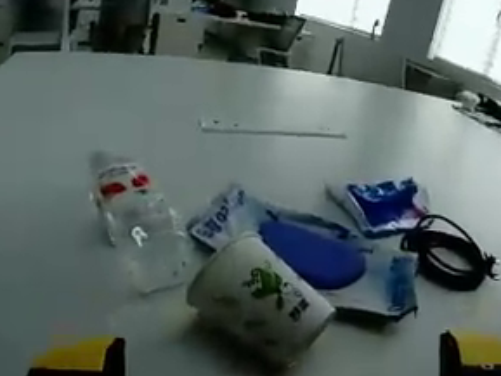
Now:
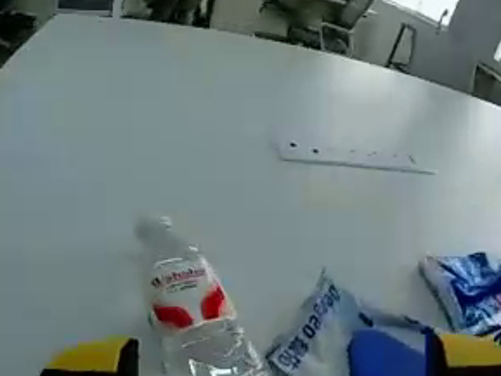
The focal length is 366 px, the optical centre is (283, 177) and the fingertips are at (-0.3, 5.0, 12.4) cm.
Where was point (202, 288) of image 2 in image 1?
[133, 173]
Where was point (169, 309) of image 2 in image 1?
[109, 185]
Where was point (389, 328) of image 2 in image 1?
[296, 222]
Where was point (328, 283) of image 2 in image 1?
[237, 188]
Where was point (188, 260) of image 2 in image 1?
[123, 163]
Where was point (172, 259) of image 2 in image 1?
[112, 164]
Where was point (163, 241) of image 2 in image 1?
[107, 160]
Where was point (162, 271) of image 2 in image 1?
[105, 169]
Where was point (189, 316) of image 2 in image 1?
[123, 185]
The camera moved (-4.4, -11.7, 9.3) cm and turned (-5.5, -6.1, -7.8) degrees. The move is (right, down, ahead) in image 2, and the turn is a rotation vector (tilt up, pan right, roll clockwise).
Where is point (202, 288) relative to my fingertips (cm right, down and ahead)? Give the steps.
Same point in image 1: (133, 173)
Lens distortion: small
Corrected for the turn = (133, 173) rotated by (5.5, 6.1, 7.8) degrees = (180, 121)
Disparity in y = 121 - 288 = -167 px
Pixels from centre = 121 - 177 = -56 px
Depth = (focal length * move down - pixels from centre * move ahead) / disparity = (366 * (-11.7) - (-56) * 9.3) / (-167) = (-4282.2 - (-520.8)) / (-167) = -3761.4 / (-167) = 22.5 cm
Right of the camera ~ -5.2 cm
Down from the camera ~ 7.2 cm
From the fingertips = (right, down, depth) - fingertips = (-5.2, 7.2, 22.5) - (-0.3, 5.0, 12.4) = (-4.9, 2.2, 10.1) cm
Between the fingers? no
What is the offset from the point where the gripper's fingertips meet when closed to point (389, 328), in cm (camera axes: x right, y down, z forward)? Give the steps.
Same point in image 1: (296, 222)
Lens distortion: too large to triangulate
Depth by eye ~ 29.0 cm
Right of the camera ~ 9.2 cm
Down from the camera ~ 13.2 cm
From the fingertips = (right, down, depth) - fingertips = (9.2, 13.2, 29.0) - (-0.3, 5.0, 12.4) = (9.5, 8.2, 16.6) cm
Between the fingers? no
